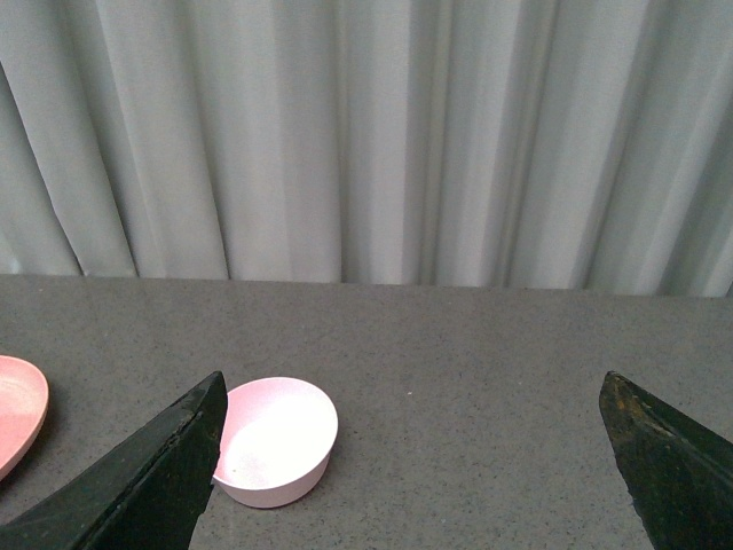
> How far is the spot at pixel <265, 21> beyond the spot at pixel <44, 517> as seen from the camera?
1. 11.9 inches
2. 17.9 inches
2. 17.9 inches
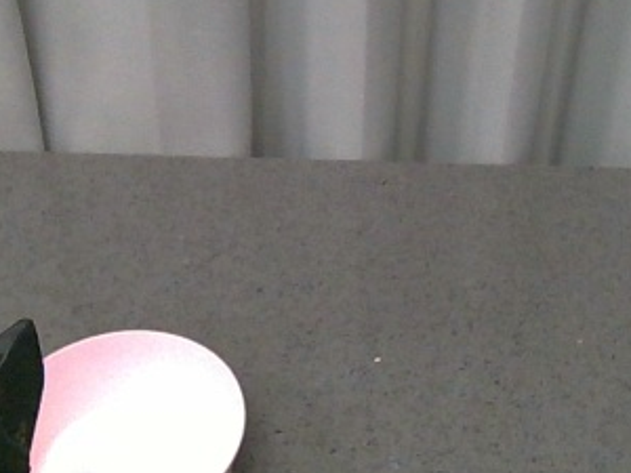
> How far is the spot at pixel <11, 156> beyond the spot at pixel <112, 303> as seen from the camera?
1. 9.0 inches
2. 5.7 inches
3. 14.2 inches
2. 5.7 inches
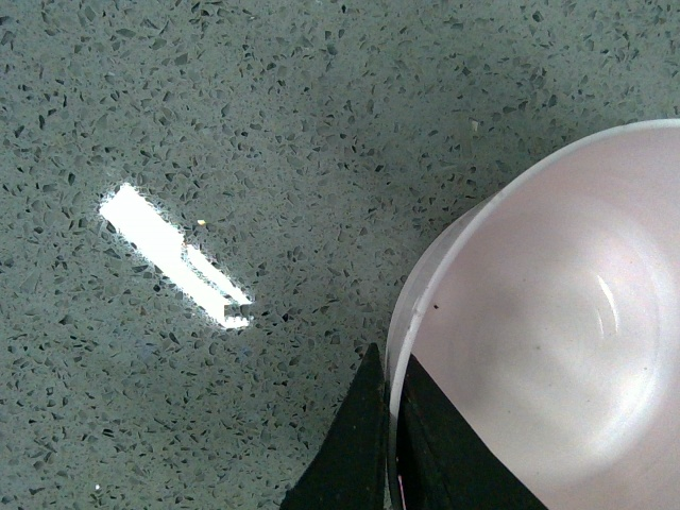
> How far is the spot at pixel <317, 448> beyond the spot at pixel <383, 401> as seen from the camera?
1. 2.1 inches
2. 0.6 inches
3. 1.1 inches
1. 2.1 inches
